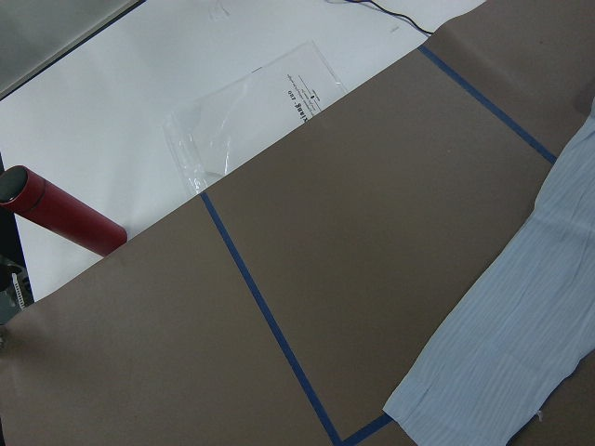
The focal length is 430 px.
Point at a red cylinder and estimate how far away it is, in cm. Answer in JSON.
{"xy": [38, 200], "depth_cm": 62.5}
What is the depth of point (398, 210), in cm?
56.1
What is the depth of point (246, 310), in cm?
56.3
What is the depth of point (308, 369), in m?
0.51
